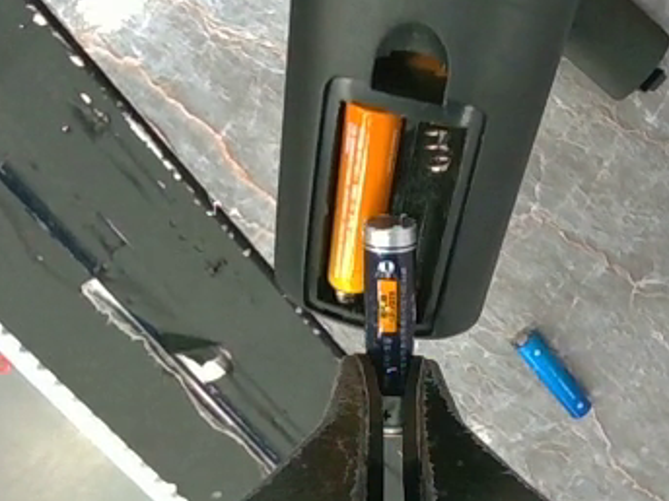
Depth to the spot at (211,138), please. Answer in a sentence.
The spot at (211,138) sits about 29.8 centimetres away.
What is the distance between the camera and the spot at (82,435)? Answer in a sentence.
It's 36.6 centimetres away.
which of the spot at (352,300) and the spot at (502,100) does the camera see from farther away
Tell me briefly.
Looks like the spot at (352,300).
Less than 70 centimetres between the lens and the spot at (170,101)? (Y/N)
Y.
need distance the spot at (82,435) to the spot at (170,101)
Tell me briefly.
Approximately 17.0 centimetres.
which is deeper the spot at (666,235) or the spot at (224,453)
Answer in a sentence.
The spot at (224,453), it's more distant.
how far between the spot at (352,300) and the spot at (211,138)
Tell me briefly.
About 16.0 centimetres, straight-line.
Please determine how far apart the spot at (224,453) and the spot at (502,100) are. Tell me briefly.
Roughly 27.2 centimetres.
